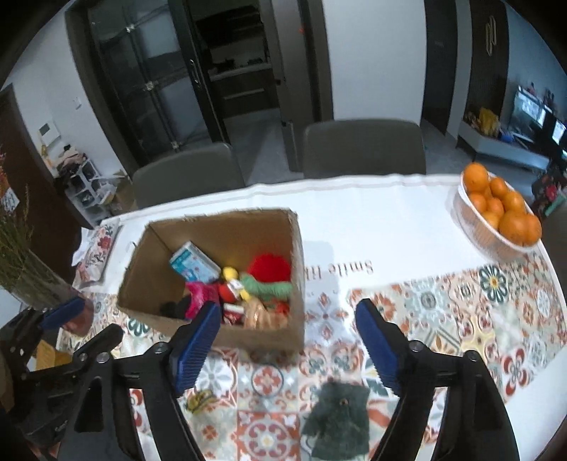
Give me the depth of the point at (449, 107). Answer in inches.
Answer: 66.9 inches.
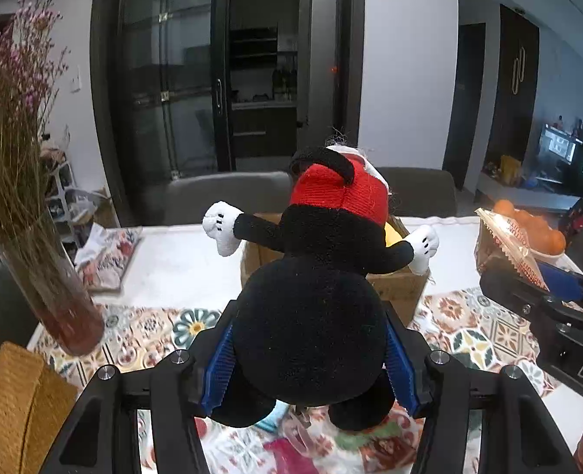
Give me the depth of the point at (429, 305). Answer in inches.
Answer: 17.3 inches.
